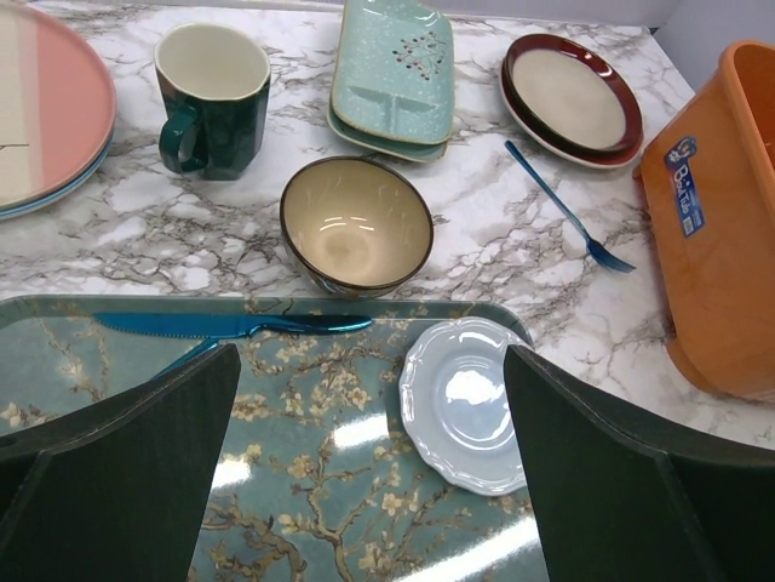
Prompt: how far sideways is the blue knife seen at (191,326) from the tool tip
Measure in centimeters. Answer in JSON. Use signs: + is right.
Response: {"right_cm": -15.0}

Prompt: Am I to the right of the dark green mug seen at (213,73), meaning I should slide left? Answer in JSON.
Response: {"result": true}

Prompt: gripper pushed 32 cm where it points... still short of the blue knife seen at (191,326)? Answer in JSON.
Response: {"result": false}

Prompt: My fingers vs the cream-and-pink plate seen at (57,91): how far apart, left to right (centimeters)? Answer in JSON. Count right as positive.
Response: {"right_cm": -28.1}

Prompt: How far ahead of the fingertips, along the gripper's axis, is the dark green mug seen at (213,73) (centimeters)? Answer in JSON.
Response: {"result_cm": 28.1}

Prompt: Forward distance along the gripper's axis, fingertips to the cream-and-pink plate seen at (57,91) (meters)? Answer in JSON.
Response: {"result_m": 0.314}

